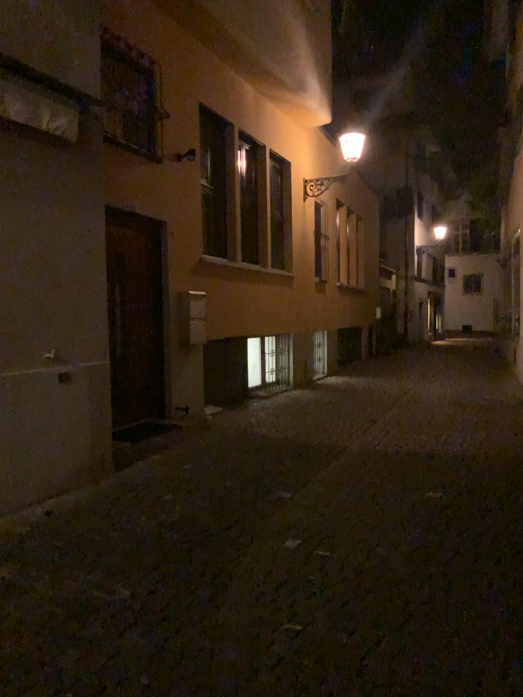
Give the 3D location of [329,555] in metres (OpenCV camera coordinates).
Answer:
(0.41, 1.27, 3.43)

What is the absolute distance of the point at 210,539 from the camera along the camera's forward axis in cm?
368

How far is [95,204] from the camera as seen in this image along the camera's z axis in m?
4.80

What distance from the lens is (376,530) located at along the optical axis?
148 inches

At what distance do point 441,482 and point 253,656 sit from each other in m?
2.64

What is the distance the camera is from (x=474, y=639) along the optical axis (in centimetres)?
255

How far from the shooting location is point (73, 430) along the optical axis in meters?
4.59

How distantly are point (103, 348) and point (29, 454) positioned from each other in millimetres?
1140

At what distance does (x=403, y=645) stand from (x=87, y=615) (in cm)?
147

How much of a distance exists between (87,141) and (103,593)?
133 inches

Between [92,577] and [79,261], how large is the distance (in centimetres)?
250

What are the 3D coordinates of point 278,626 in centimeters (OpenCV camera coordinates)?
(8, 133, 269)

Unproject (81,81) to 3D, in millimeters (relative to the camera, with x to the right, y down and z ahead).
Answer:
(-1406, -2042, 4551)

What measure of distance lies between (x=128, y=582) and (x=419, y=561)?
1.63 m

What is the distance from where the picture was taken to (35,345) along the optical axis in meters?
4.23

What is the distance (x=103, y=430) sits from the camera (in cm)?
497

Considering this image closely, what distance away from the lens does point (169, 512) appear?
13.5 feet

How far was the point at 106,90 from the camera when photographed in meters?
4.93
